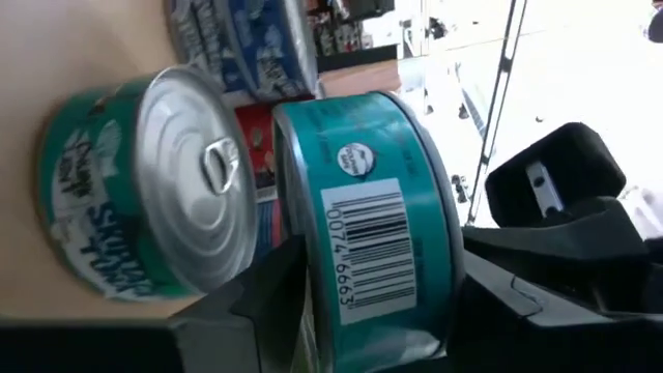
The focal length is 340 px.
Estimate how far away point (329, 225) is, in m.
0.073
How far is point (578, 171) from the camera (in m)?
0.180
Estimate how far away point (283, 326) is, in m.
0.077
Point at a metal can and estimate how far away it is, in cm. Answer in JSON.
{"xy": [365, 187], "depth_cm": 7.6}
